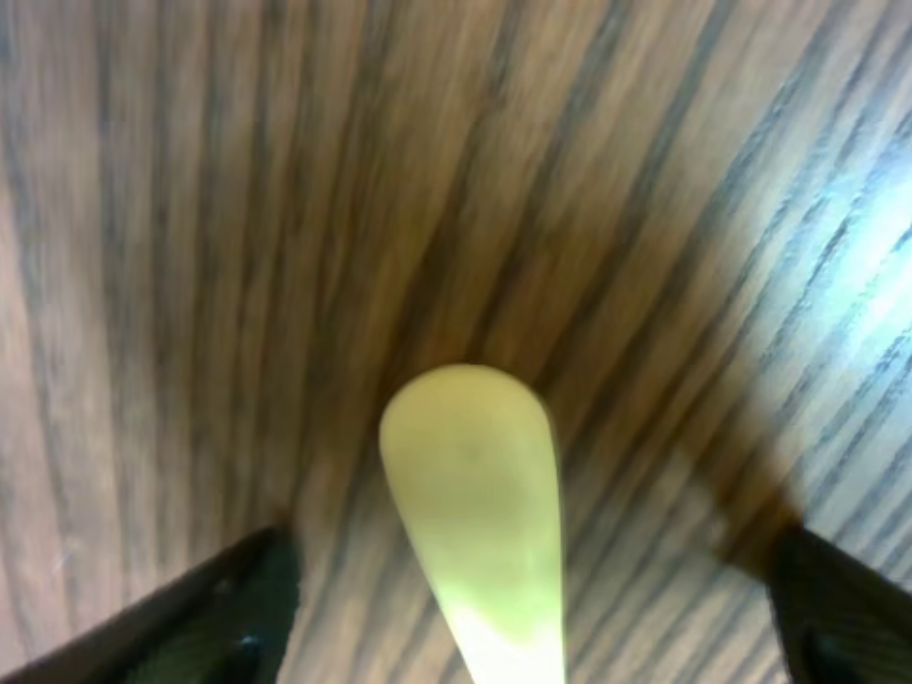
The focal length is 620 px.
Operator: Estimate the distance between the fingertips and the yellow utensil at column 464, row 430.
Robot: ~29 millimeters
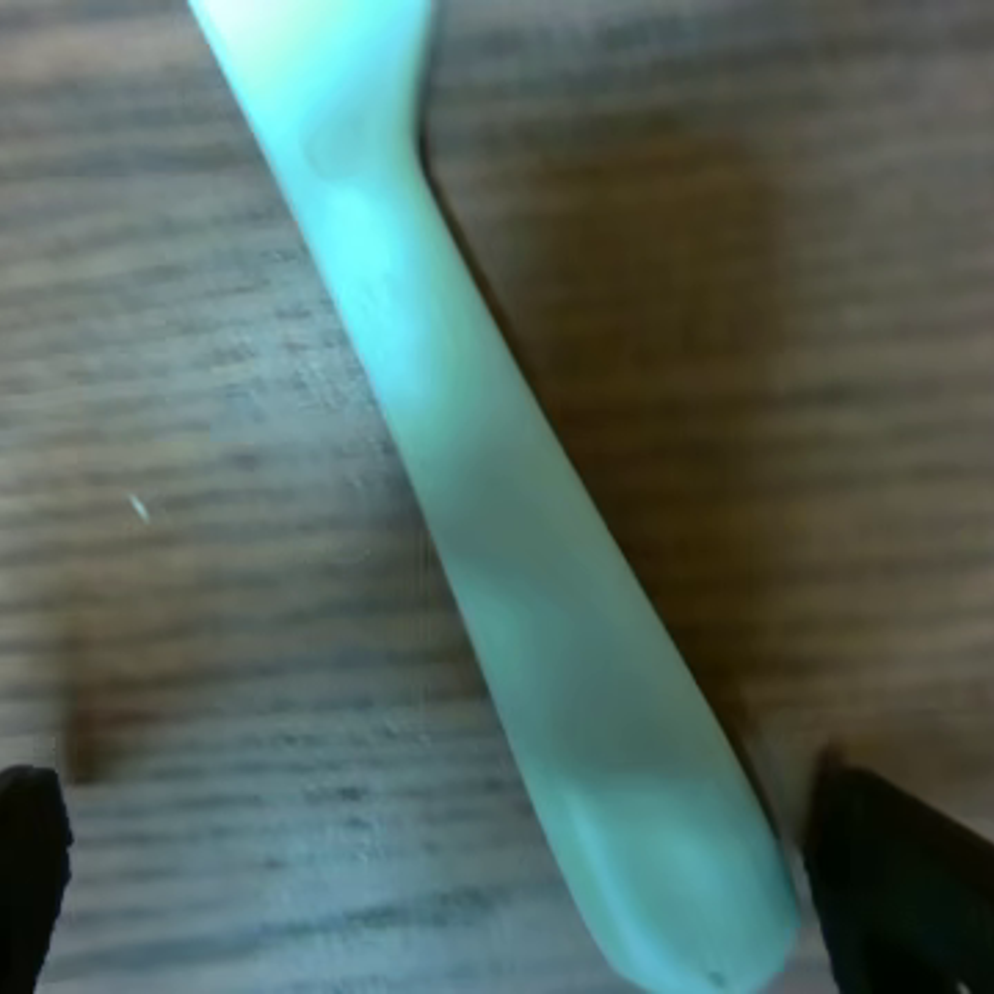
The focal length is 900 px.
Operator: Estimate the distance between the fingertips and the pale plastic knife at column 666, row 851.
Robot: ~26 millimeters
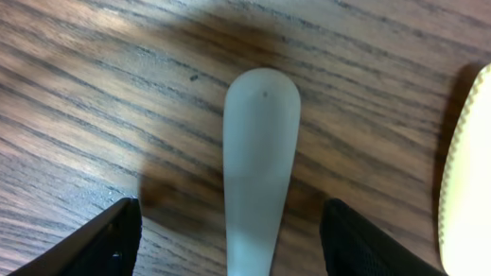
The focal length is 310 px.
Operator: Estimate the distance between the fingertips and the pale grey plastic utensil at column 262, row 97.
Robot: ~39 millimeters
